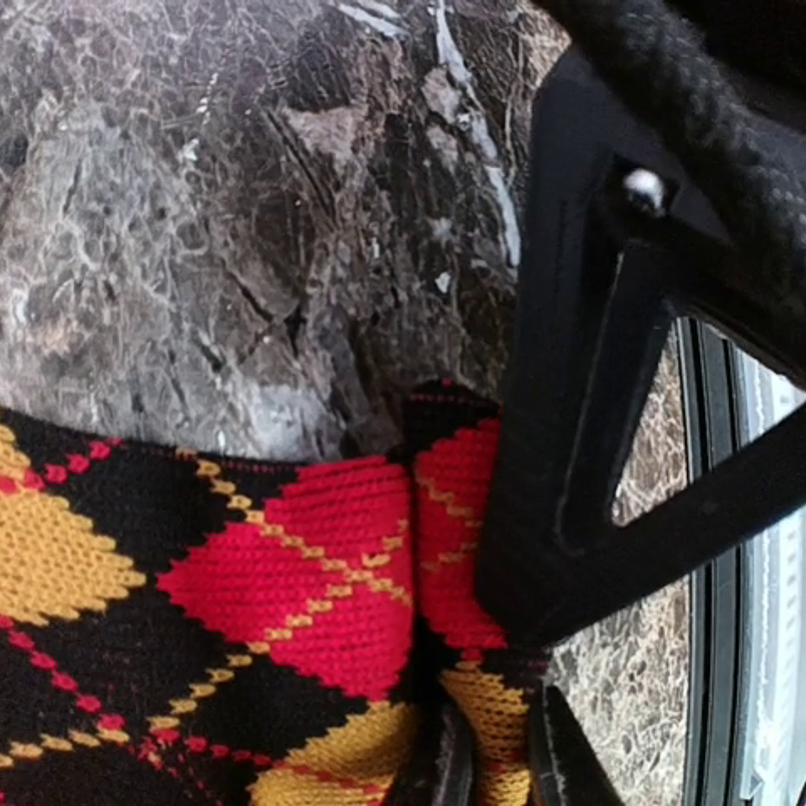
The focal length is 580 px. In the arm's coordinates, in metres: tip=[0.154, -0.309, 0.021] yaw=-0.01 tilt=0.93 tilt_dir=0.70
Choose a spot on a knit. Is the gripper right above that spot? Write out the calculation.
Knit: at (195, 628)
Going straight down, the gripper lands at: (457, 695)
Offset right in the image ≈ -0.050 m
Offset up in the image ≈ 0.021 m
Image right, in the arm's axes = (cos(yaw), sin(yaw)) = (cos(-0.01), sin(-0.01)) = (1.000, -0.010)
Image up, in the arm's axes = (-sin(yaw), cos(yaw)) = (0.010, 1.000)
Move = offset right · image right + offset up · image up = -0.050 · (1.000, -0.010) + 0.021 · (0.010, 1.000) = (-0.050, 0.022) m
New position = tip + move = (0.154, -0.309) + (-0.050, 0.022) = (0.104, -0.287) m
Distance to move = √((-0.050)² + 0.022²) = 0.055 m
Lined up (within 0.02 m)? 0.055 ≥ 0.02, so no
